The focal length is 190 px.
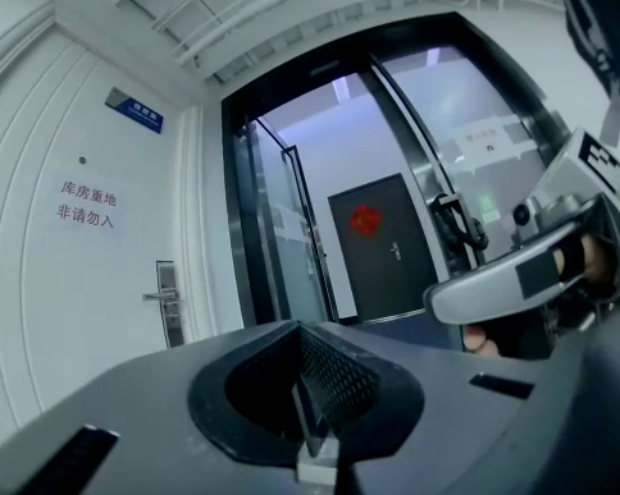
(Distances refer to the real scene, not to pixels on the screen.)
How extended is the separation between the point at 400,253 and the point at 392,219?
708mm

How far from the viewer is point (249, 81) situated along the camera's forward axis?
42.51 inches

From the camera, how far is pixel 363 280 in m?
3.876

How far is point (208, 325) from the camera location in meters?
0.672

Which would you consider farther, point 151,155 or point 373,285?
point 373,285

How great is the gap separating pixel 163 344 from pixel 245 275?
473 mm

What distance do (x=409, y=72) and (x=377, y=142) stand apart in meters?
3.267

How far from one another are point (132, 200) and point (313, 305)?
4.022 ft

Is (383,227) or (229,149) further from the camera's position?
(383,227)

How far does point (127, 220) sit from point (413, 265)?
4.141 m

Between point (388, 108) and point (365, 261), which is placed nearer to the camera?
point (388, 108)

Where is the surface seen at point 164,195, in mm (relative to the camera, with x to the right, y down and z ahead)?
(-582, -204, 634)

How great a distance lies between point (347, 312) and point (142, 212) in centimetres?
390.6

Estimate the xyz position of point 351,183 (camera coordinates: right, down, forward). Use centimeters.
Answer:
(89.4, -134.4, 391.9)

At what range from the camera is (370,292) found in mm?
3826

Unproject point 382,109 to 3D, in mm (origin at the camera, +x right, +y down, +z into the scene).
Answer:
(409, -740, 874)

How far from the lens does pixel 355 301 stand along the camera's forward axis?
12.779ft

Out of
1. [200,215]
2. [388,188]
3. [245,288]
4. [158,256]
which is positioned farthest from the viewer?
[388,188]

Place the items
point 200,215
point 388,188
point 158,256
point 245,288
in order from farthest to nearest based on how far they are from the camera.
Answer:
point 388,188, point 245,288, point 200,215, point 158,256

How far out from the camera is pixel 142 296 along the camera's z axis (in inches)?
19.07

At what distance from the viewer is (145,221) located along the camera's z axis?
542 mm

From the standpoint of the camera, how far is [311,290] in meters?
1.425

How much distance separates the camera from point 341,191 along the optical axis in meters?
3.977
